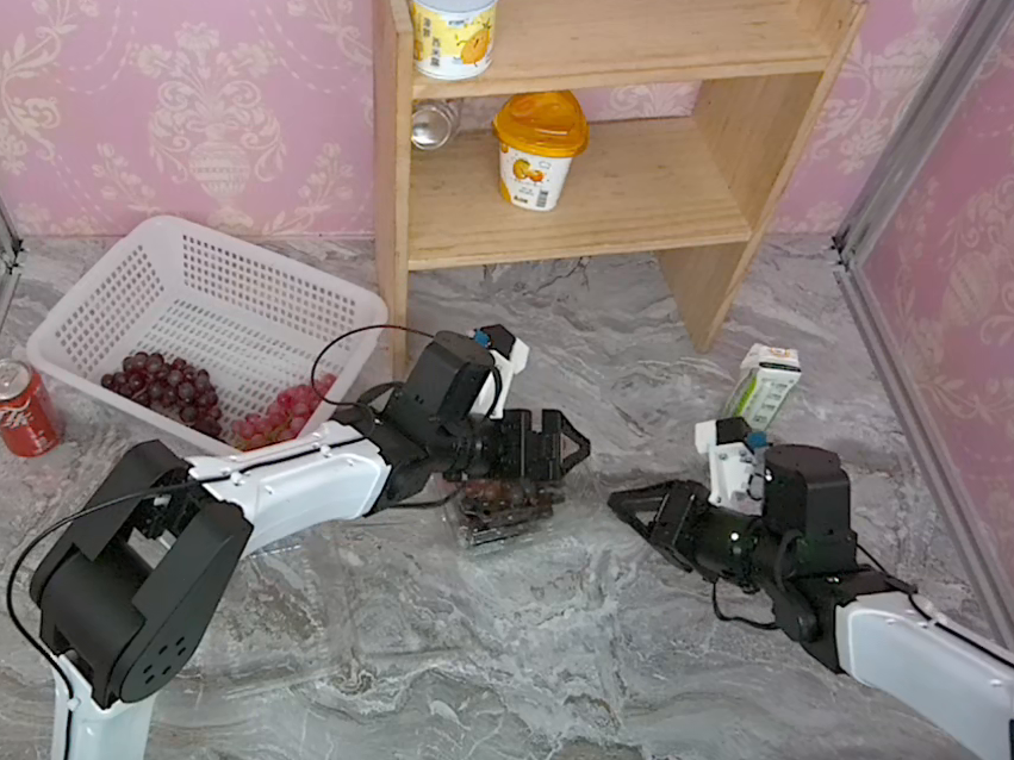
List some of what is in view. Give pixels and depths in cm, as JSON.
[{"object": "yellow white can on shelf", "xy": [453, 30], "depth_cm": 72.2}, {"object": "small glass jar on shelf", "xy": [434, 120], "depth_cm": 96.4}, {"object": "wooden two-tier shelf", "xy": [646, 107], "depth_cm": 109.5}, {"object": "orange lid white cup", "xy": [539, 135], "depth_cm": 89.5}]
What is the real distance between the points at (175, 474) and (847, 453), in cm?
82.1
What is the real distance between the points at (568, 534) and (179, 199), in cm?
67.0
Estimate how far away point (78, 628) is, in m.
0.510
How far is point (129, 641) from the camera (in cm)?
49.7
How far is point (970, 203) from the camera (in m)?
1.036
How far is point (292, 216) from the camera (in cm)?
123.6
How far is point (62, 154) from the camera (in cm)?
115.5
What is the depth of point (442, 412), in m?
0.744
